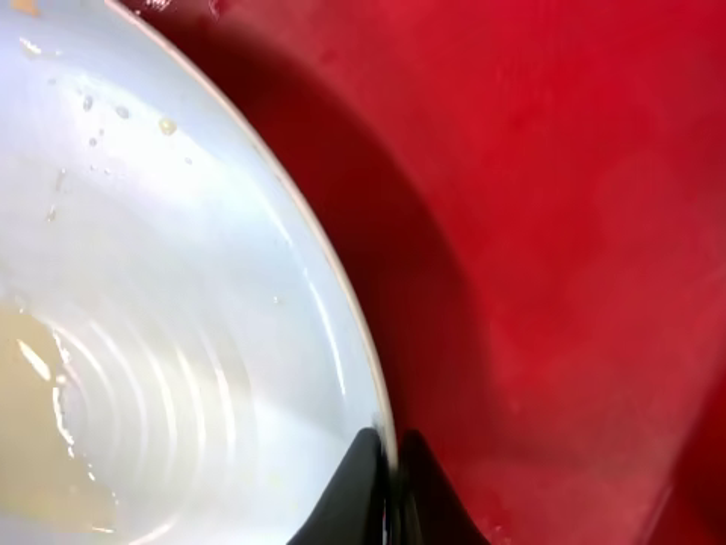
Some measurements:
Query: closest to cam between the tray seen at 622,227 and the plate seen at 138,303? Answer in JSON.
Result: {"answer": "tray"}
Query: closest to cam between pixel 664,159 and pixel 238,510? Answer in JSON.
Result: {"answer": "pixel 664,159"}
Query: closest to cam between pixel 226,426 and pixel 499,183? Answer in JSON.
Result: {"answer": "pixel 499,183"}
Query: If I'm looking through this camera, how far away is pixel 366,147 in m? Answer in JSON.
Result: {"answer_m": 0.09}
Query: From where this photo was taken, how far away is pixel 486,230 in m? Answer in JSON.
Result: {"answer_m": 0.09}
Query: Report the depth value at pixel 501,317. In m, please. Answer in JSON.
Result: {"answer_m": 0.09}
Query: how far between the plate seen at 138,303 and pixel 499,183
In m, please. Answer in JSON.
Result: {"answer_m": 0.08}
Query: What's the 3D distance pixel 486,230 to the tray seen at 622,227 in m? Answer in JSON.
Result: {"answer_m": 0.02}
